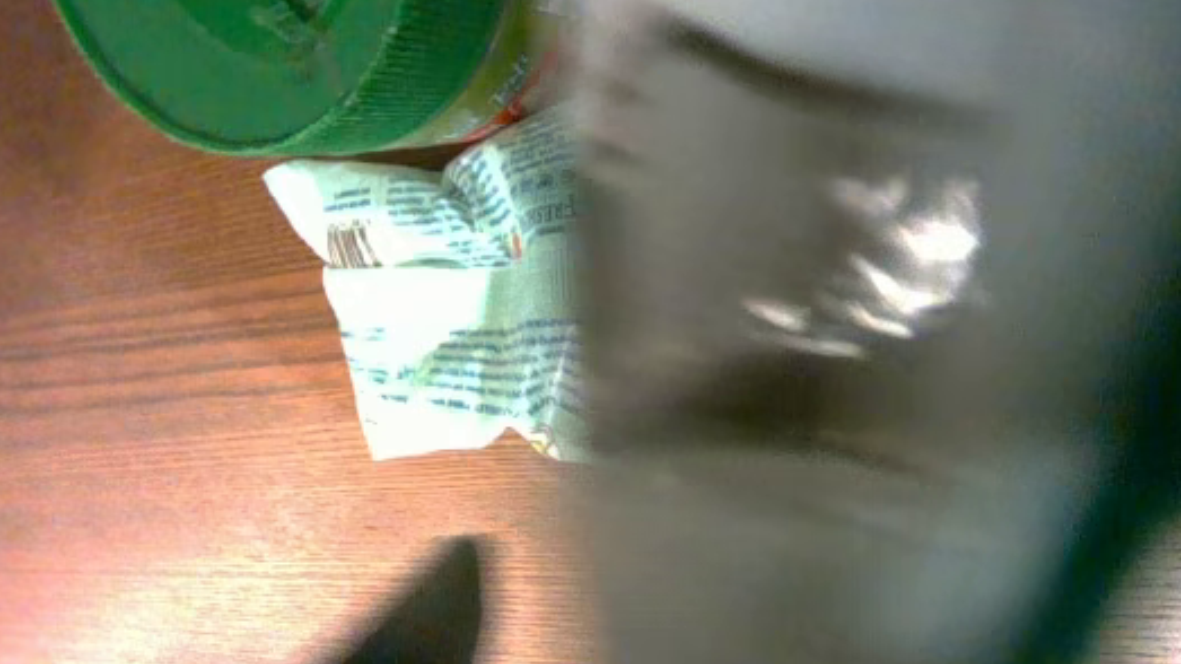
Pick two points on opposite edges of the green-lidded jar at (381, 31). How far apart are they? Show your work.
Real size ≈ 7.4 cm
Edges: (71, 31), (554, 31)
Apparent size = 554 - 71 = 483 px
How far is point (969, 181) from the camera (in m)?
0.137
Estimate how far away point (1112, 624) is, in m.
0.161
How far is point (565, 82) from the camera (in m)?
0.141
